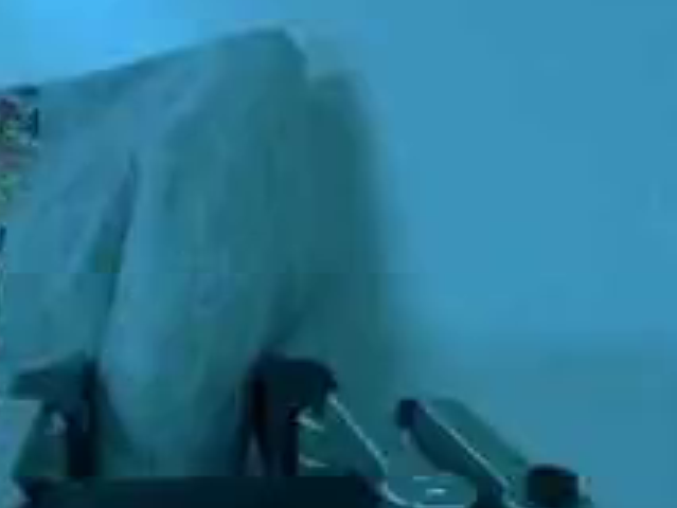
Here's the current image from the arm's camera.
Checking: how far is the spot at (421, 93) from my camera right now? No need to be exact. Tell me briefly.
The spot at (421, 93) has a depth from the camera of 28 centimetres.
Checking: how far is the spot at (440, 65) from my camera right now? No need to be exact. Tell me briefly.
The spot at (440, 65) has a depth from the camera of 29 centimetres.
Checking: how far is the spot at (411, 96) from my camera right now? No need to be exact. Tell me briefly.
The spot at (411, 96) has a depth from the camera of 28 centimetres.
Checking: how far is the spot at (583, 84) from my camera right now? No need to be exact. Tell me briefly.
The spot at (583, 84) has a depth from the camera of 27 centimetres.
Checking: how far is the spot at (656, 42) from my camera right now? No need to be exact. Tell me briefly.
The spot at (656, 42) has a depth from the camera of 27 centimetres.
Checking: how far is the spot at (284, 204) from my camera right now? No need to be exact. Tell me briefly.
The spot at (284, 204) has a depth from the camera of 24 centimetres.
